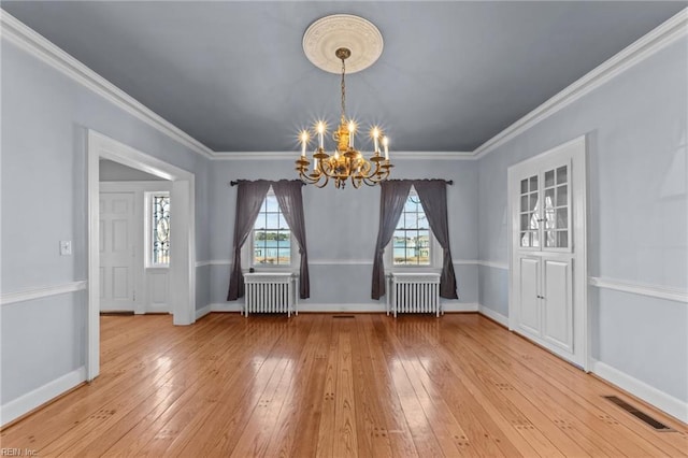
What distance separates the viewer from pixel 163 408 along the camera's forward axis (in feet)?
8.67

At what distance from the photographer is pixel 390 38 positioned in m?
2.55

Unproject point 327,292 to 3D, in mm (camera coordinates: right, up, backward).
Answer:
(-294, -1130, -6008)

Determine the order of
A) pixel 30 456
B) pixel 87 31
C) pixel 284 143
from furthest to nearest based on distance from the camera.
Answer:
pixel 284 143, pixel 87 31, pixel 30 456

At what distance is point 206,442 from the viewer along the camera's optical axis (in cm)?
218

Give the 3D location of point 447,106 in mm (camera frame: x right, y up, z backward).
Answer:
(1195, 1406, -3918)

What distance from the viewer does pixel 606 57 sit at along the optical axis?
2863 mm

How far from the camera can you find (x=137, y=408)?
2648mm

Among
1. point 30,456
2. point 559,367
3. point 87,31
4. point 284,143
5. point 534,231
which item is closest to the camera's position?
point 30,456

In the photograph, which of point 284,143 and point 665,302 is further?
point 284,143

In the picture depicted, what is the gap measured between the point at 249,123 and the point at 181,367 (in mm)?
2979

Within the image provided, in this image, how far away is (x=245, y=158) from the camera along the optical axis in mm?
5961

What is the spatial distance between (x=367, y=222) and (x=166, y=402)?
402 cm

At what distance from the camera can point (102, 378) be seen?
319 centimetres

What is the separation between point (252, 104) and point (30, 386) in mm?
3173

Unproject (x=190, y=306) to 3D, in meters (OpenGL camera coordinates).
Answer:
(-2.35, -1.20, -5.23)

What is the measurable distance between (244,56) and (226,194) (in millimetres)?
3521

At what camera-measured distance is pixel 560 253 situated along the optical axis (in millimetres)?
3721

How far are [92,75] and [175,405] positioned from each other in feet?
9.73

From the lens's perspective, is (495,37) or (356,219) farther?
(356,219)

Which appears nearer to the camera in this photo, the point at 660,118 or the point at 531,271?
the point at 660,118

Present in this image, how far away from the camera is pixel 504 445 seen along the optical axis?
2.14 m

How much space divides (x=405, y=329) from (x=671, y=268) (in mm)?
3055
